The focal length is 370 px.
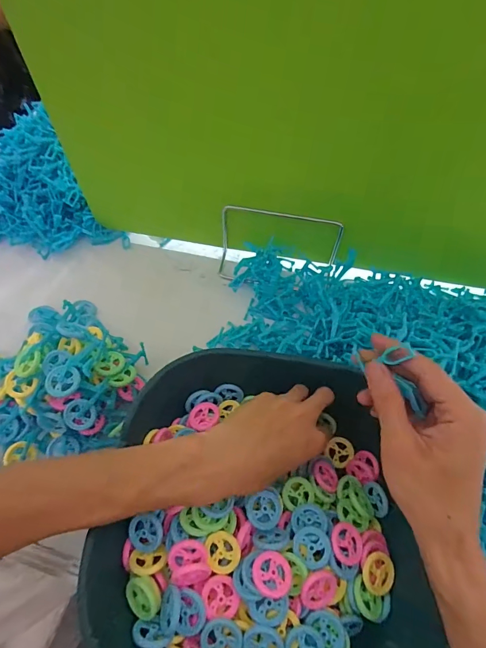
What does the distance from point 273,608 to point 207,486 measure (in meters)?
0.104

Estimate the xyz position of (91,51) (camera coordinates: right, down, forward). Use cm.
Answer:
(-25.1, -45.0, 61.9)

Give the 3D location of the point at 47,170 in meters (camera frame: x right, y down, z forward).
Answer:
(-0.269, -0.211, 0.515)

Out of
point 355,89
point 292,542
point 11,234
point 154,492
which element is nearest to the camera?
point 154,492

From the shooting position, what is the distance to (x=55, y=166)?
1.683 ft

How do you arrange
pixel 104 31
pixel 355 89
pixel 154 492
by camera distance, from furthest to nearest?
1. pixel 355 89
2. pixel 104 31
3. pixel 154 492

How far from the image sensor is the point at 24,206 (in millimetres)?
523

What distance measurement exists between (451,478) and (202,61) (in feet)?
2.765

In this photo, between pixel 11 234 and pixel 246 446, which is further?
pixel 11 234

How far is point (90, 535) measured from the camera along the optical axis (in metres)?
0.269

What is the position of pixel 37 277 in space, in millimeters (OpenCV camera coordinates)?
(-278, -62, 506)

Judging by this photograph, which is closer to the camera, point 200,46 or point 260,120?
point 200,46

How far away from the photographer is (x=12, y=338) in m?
0.463

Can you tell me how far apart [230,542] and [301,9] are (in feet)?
3.135

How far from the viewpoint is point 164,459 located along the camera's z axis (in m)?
0.267

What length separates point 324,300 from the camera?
1.439 feet

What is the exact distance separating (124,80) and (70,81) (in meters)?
0.106

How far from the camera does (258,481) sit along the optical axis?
0.279m

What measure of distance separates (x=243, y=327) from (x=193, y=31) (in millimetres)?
640

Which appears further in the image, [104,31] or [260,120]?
[260,120]

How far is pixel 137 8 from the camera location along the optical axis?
65.0 cm

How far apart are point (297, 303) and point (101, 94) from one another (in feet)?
1.703

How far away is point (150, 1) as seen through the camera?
0.661 m
